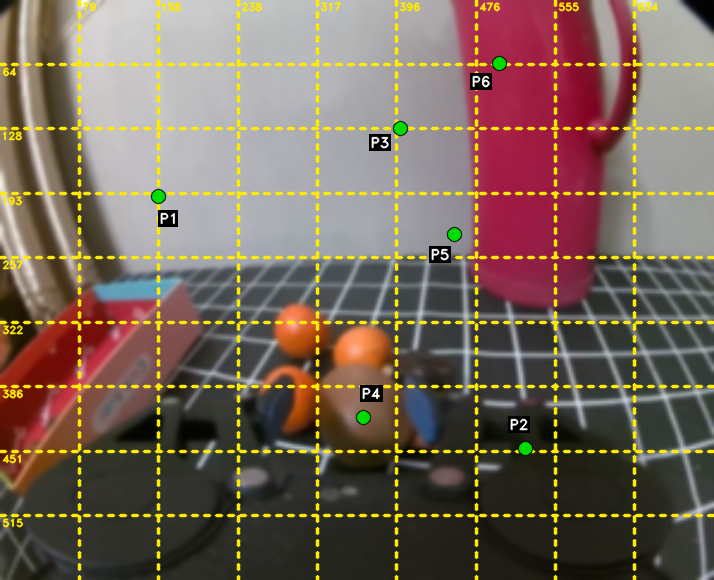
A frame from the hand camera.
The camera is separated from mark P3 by 0.33 m.
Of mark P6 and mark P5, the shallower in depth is mark P6.
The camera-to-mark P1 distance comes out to 0.46 m.
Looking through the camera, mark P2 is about 0.06 m away.
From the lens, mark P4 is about 0.15 m away.
